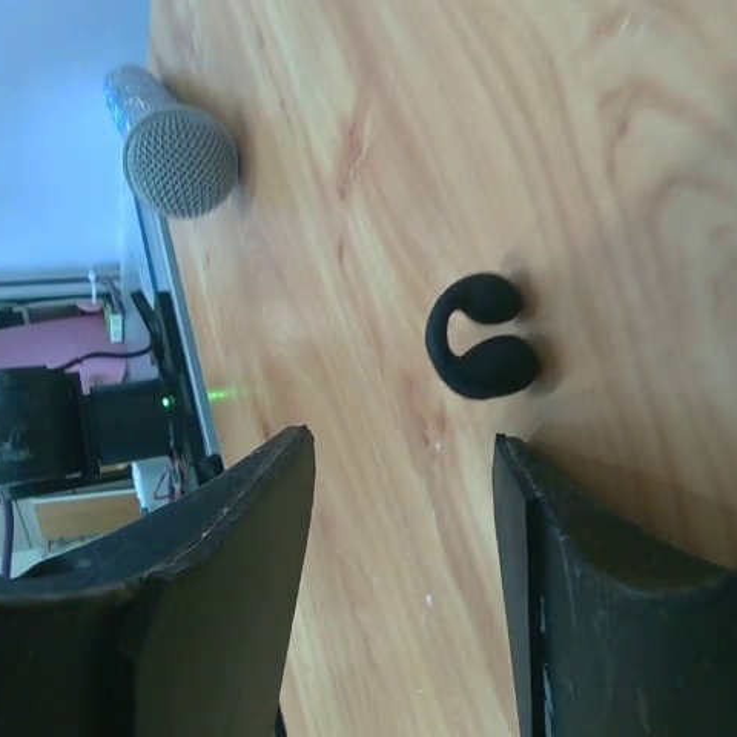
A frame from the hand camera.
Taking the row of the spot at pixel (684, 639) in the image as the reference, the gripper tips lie above it.
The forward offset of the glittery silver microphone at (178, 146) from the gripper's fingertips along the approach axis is 177 mm.
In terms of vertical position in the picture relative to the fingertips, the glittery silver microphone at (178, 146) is further up.
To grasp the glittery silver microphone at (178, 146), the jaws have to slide left.
